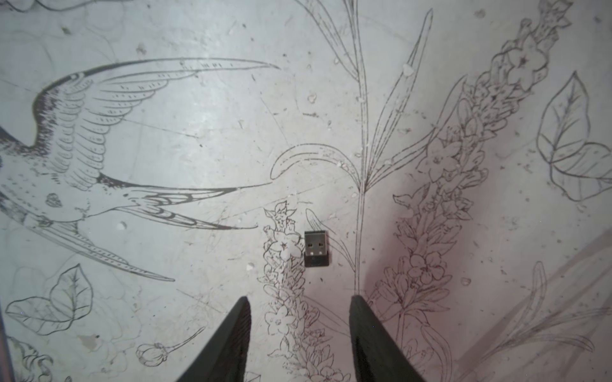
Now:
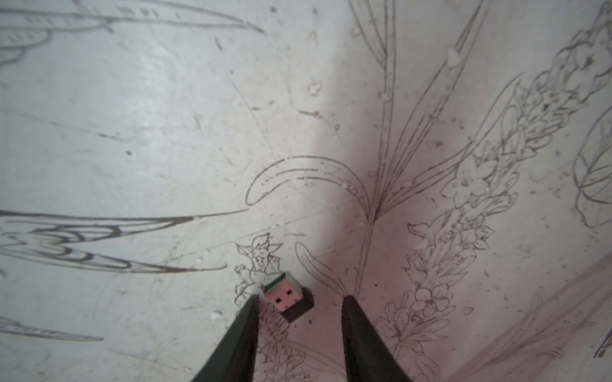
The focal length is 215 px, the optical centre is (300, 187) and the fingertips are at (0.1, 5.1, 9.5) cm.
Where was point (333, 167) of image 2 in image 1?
[329, 151]
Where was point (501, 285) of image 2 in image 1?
[495, 257]
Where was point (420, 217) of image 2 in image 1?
[402, 189]
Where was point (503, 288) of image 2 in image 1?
[497, 261]
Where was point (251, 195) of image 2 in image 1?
[274, 172]
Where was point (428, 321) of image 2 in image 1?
[427, 289]
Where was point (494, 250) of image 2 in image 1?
[478, 221]
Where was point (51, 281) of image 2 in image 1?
[149, 232]
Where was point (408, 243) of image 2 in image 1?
[396, 212]
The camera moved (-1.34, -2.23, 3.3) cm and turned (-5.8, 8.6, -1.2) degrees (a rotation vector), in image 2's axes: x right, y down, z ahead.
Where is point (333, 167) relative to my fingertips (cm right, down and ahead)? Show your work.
In image 1: (329, 151)
Lens distortion: small
Without the rotation = (329, 151) rotated by (5.8, -8.6, 1.2) degrees = (298, 129)
Parallax in y = 129 − 167 = -38 px
Pixels from centre = 129 − 187 = -58 px
Depth = (focal length × move down − pixels from centre × move ahead) ÷ parallax = (215 × (-2.23) − (-58) × 3.3) ÷ (-38) = (-479.45 − (-191.4)) ÷ (-38) = -288.05 ÷ (-38) = 7.6 cm
Right of the camera = (x − centre x) × depth ÷ focal length = (333 − 300) × 7.6 ÷ 215 = 1.2 cm
Down from the camera = (y − centre y) × depth ÷ focal length = (167 − 187) × 7.6 ÷ 215 = -0.7 cm
From the fingertips = (right, down, depth) − fingertips = (1.2, -0.7, 7.6) − (0.1, 5.1, 9.5) = (1.1, -5.8, -1.9) cm
If I closed now, would that point be between the fingertips? no
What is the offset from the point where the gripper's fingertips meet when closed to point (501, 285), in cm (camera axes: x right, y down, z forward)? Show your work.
In image 1: (495, 257)
Lens distortion: small
Without the rotation = (495, 257) rotated by (5.8, -8.6, 1.2) degrees = (438, 231)
Parallax in x = 438 − 501 = -63 px
Pixels from centre = 438 − 300 = 138 px
Depth = (focal length × move right − pixels from centre × move ahead) ÷ parallax = (215 × (-1.34) − 138 × 3.3) ÷ (-63) = (-288.1 − 455.4) ÷ (-63) = -743.5 ÷ (-63) = 11.8 cm
Right of the camera ≈ 11.1 cm
Down from the camera ≈ 5.1 cm
From the fingertips = (right, down, depth) − fingertips = (11.1, 5.1, 11.8) − (0.1, 5.1, 9.5) = (11.0, 0.0, 2.3) cm
If I closed now, would that point be between the fingertips? no
